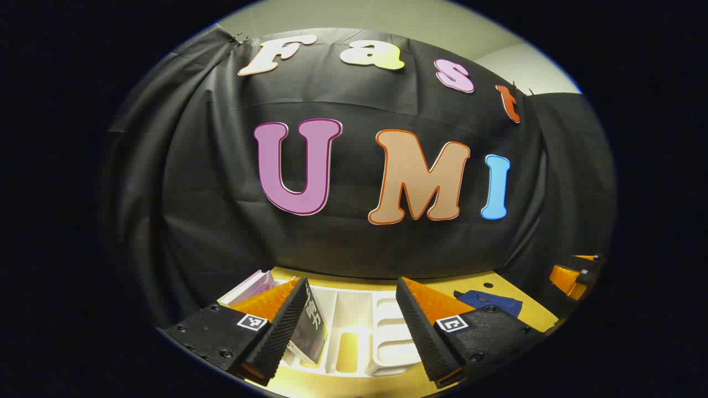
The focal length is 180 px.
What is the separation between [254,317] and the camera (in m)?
0.066

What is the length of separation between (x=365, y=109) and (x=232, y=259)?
0.780 meters

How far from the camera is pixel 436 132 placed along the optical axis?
1.512 feet

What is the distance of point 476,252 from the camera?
0.541 metres

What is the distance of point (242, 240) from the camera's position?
0.582 meters

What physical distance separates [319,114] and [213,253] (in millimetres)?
678

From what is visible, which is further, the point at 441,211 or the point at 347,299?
the point at 441,211

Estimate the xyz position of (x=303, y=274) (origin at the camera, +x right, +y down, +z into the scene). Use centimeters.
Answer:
(-21.4, 34.1, 64.0)

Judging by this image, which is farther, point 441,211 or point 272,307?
point 441,211

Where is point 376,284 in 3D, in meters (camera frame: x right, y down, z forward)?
(0.080, 0.371, 0.615)

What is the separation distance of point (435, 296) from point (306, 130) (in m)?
0.461

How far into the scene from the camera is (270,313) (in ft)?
0.260

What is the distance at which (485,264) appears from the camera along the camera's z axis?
539 mm

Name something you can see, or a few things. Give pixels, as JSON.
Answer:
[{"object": "bookshelf", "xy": [354, 331]}]

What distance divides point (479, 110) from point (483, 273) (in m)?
0.734

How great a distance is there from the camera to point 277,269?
648 millimetres

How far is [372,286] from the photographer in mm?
603

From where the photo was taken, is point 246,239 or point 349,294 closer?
point 349,294
